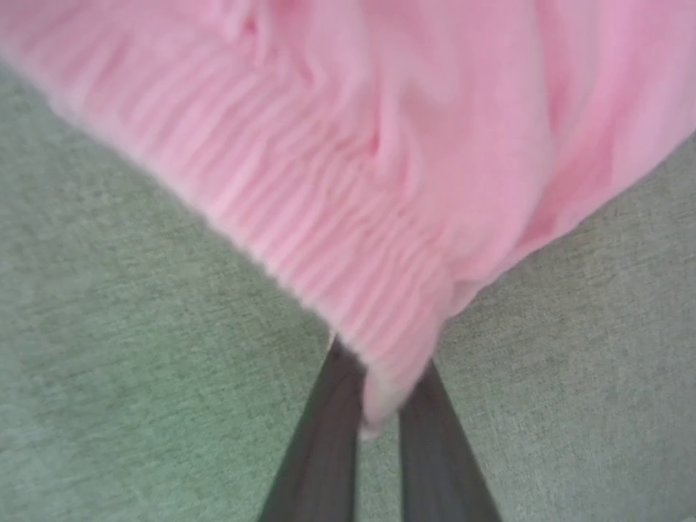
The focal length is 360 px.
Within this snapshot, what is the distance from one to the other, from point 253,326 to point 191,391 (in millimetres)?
22

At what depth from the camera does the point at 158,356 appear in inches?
3.69

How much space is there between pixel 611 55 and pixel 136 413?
6.03 inches

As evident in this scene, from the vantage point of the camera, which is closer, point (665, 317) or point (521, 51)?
point (521, 51)

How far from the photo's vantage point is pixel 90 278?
0.297 ft

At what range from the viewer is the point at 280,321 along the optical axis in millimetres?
95

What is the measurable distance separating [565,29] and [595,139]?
0.097ft

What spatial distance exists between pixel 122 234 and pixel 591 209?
0.399 feet

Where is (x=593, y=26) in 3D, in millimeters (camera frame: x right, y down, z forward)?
(62, -60, 82)

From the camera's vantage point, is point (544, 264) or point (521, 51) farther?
point (544, 264)

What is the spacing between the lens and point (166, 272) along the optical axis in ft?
0.299

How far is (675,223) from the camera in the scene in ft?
0.335

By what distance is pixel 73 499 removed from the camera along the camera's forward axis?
9.8 cm

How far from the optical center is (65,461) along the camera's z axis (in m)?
0.096

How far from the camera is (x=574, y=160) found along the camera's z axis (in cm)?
9.1

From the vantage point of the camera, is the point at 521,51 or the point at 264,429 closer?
the point at 521,51

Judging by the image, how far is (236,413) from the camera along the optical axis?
0.098 meters

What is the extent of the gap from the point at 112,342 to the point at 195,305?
2.1 centimetres

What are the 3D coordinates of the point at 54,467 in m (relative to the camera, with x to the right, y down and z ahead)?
(-0.074, 0.052, 0.096)

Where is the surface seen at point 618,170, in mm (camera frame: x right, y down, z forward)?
(76, -25, 92)

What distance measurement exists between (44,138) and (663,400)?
20.0cm
